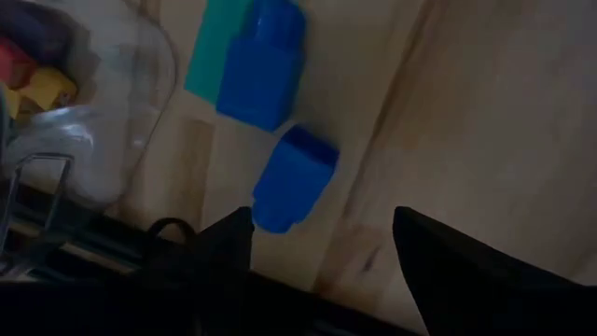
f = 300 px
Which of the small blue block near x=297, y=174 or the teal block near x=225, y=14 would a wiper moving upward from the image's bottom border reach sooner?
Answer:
The small blue block
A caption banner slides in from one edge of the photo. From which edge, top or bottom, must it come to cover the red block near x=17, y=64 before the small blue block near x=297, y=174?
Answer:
Top
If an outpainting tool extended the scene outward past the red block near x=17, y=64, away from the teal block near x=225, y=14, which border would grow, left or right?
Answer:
Left
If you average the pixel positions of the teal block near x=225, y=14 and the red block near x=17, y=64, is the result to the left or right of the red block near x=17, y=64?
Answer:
Right
